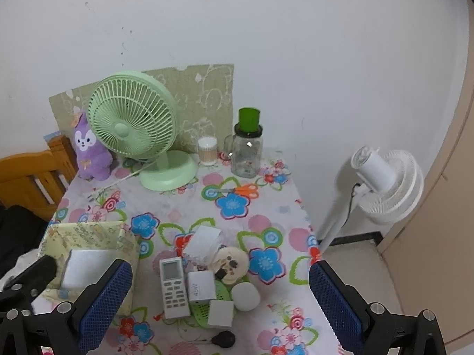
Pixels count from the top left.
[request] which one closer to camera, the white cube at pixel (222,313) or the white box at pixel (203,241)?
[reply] The white cube
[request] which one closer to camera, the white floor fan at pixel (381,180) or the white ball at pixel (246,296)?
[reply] The white ball
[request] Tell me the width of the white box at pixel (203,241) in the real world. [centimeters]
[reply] Approximately 5.9 cm
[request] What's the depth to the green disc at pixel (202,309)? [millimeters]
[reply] Approximately 343 mm
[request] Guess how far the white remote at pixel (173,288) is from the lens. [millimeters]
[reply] Approximately 360 mm
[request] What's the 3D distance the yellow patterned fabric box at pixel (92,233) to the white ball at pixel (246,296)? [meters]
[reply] Approximately 0.326 m
